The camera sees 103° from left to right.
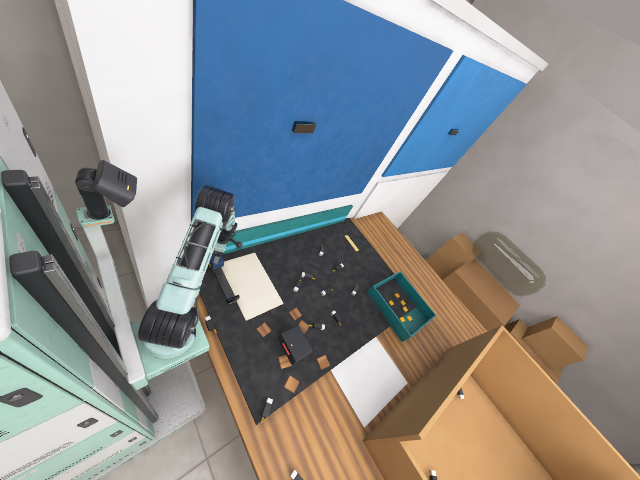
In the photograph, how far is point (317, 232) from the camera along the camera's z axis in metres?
1.847

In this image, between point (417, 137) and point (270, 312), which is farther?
point (417, 137)

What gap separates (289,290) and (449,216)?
236.2 centimetres

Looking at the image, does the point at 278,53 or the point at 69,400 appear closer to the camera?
the point at 69,400

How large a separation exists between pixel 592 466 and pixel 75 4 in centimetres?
242.8

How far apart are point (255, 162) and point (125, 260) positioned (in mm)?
1606

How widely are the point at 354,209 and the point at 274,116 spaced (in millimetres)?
1195

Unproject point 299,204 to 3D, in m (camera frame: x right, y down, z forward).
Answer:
(-0.119, -0.207, 1.489)

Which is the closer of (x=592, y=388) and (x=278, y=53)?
(x=278, y=53)

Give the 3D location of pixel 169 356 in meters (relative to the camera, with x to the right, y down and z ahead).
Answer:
(-0.443, 0.343, 0.753)

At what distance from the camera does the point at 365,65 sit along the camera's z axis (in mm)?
981

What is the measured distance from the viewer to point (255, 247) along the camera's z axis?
5.139ft

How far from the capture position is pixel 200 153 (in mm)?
887

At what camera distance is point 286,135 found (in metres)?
1.035

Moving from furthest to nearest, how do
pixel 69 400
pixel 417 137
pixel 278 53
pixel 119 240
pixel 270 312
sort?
pixel 119 240 > pixel 417 137 > pixel 270 312 > pixel 278 53 > pixel 69 400

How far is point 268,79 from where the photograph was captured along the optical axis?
2.678 ft

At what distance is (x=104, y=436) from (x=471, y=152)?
327.6cm

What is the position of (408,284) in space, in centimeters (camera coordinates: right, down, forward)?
(60.9, 30.6, 175.9)

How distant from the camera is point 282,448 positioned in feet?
3.365

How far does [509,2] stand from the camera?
2.187m

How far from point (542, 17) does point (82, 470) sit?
12.688 feet

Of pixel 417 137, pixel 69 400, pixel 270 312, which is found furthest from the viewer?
pixel 417 137

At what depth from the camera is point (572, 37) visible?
196.7 centimetres
